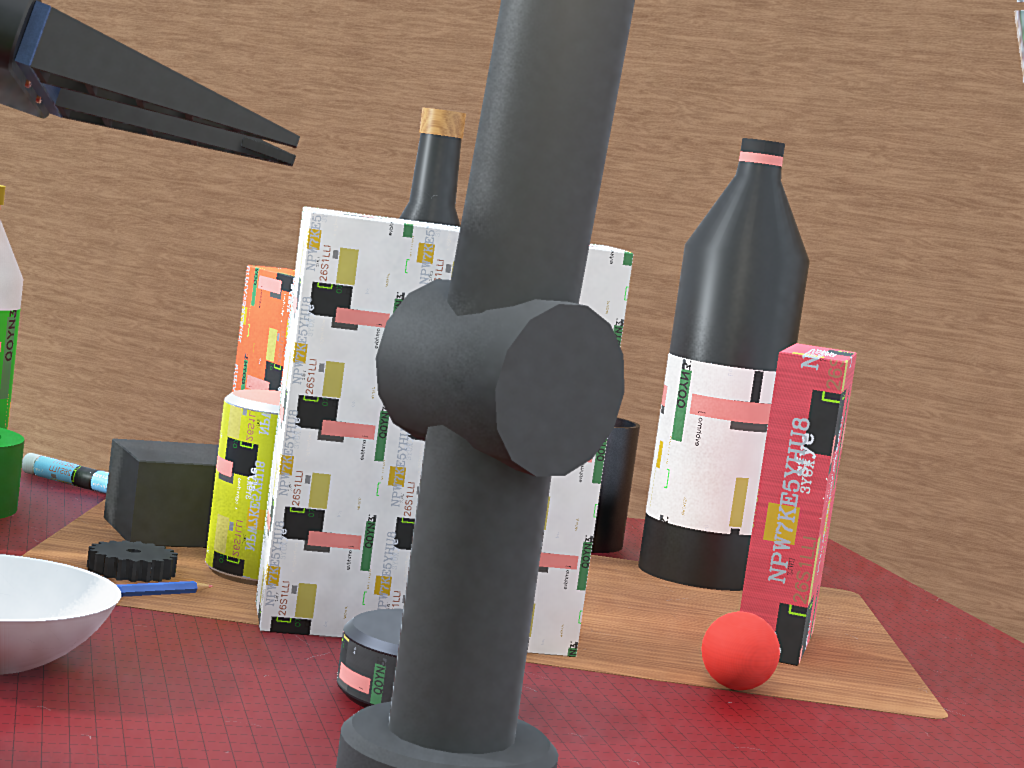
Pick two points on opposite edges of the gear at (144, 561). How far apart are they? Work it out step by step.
Actual size ~ 5.1 cm
Opposite edges: (88, 557), (176, 564)
Apparent size = sqrt((176 - 88)**2 + (564 - 557)**2) = 88 px
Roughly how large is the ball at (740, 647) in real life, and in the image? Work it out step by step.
Actual size ~ 4.1 cm
Opposite edges: (740, 612), (740, 689)
Apparent size = 689 - 612 = 77 px
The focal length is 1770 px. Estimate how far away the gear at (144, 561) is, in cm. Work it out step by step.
Distance = focal length * actual size / apparent size = 1770 * 5.1 / 88 = 102.6 cm
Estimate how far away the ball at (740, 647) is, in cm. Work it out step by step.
Distance = focal length * actual size / apparent size = 1770 * 4.1 / 77 = 94.2 cm
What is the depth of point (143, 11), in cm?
544.1
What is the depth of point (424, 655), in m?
0.695
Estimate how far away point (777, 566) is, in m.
1.041
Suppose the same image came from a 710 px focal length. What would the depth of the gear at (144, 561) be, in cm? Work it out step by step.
Distance = focal length * actual size / apparent size = 710 * 5.1 / 88 = 41.1 cm
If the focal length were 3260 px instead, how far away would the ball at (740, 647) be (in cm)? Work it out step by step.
Distance = focal length * actual size / apparent size = 3260 * 4.1 / 77 = 173.6 cm
